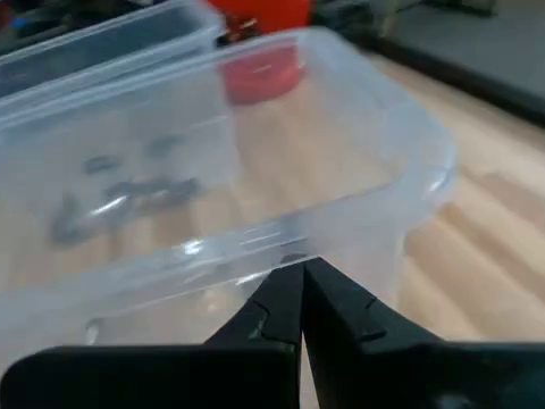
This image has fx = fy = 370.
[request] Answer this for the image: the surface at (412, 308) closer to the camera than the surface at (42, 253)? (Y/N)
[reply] Y
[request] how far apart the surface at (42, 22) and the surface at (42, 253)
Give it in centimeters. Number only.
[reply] 93.1
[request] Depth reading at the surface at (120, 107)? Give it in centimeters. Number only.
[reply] 31.2
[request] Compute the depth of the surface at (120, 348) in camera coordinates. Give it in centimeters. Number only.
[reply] 3.6
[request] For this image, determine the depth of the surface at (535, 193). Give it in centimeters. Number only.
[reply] 28.4
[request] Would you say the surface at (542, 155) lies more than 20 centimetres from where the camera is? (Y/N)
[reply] Y
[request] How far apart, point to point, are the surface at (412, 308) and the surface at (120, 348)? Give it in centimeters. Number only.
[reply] 23.4
